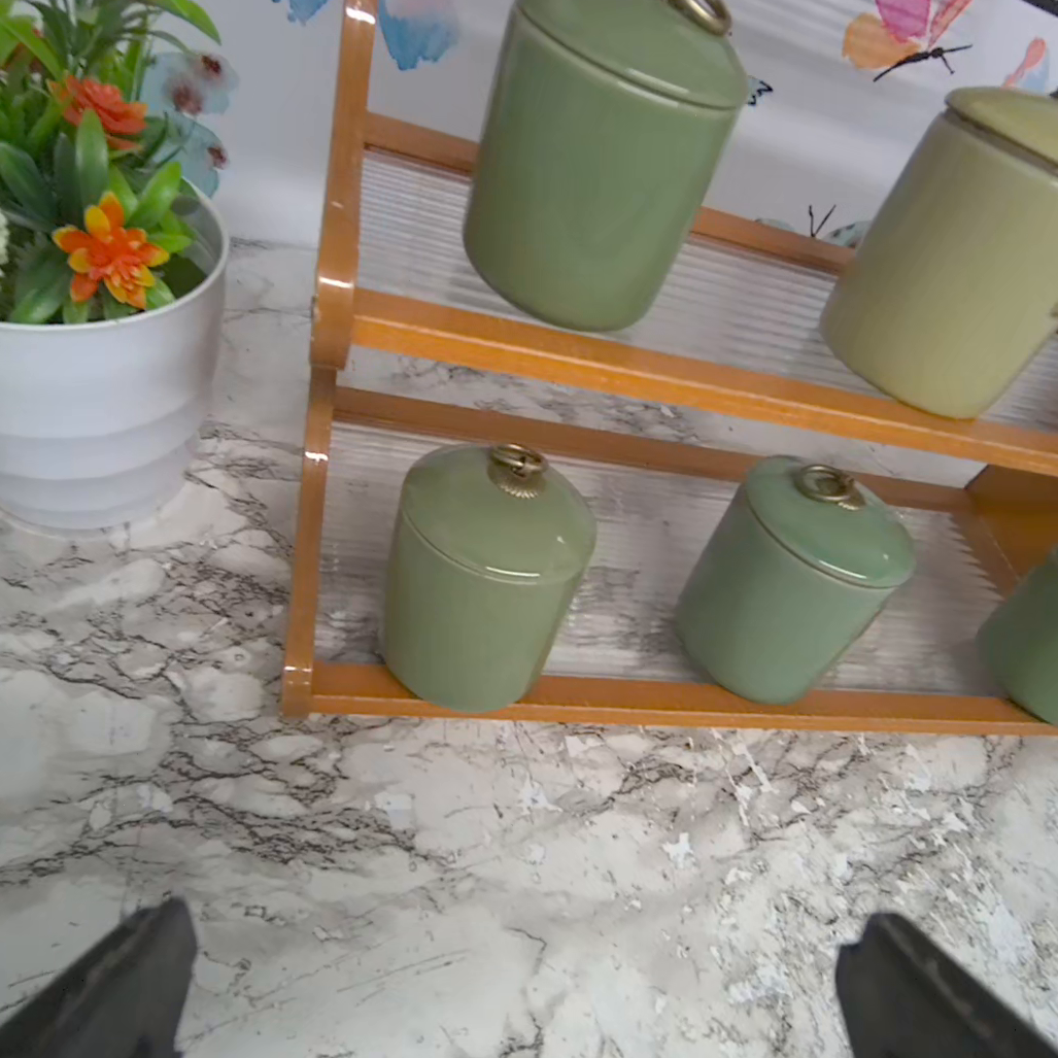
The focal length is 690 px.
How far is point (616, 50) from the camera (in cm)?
17.8
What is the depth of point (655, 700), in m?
0.320
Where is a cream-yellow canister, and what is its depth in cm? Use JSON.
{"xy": [1019, 200], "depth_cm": 22.5}
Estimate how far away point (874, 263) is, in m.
0.264
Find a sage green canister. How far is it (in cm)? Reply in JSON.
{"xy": [620, 79], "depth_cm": 18.0}
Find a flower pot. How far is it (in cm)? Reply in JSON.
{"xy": [64, 414], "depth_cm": 24.8}
